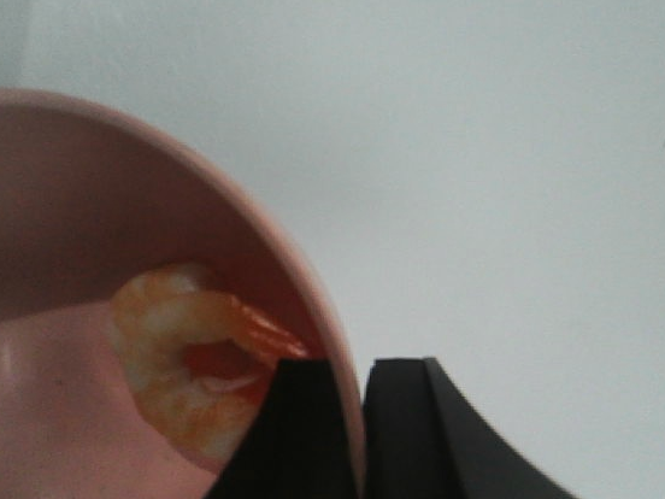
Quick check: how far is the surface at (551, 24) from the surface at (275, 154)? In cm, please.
approximately 14.8 centimeters
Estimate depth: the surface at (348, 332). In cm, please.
approximately 27.2 centimeters
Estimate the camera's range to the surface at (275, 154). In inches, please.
approximately 10.5 inches
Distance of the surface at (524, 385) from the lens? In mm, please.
approximately 284 millimeters
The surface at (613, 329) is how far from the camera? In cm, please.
approximately 29.1 centimeters
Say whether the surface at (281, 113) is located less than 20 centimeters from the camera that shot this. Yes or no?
no
